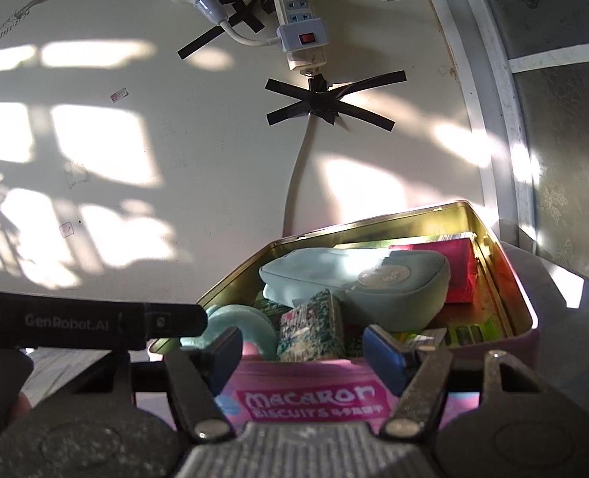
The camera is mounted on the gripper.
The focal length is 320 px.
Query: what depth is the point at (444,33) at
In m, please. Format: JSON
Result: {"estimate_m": 0.428}
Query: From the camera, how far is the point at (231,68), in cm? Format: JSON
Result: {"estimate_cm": 44.0}
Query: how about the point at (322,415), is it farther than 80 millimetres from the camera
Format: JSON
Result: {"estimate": true}
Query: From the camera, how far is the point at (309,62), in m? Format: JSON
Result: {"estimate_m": 0.415}
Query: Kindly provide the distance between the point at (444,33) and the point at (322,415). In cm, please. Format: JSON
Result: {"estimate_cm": 58.1}
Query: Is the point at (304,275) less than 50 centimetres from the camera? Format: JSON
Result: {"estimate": true}
